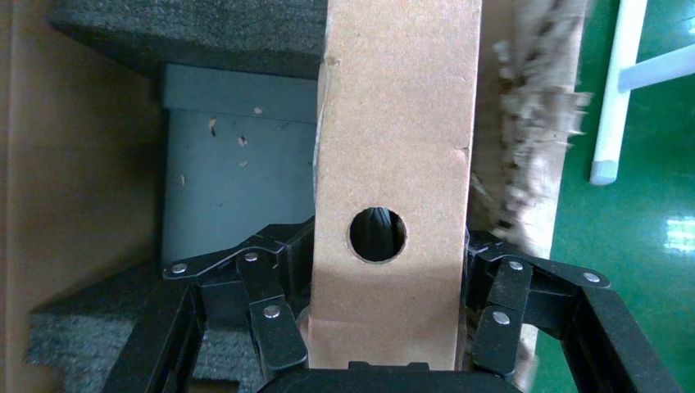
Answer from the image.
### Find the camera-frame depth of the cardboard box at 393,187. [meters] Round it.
0.12 metres

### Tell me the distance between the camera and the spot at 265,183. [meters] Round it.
0.35 metres

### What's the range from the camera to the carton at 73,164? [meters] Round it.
0.28 metres

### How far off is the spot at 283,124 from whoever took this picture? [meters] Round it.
0.33 metres

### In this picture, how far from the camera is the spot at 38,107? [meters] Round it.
0.25 metres

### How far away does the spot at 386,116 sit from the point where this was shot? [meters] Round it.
0.12 metres

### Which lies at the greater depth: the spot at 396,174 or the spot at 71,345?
the spot at 71,345

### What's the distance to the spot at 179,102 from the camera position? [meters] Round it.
0.32 metres

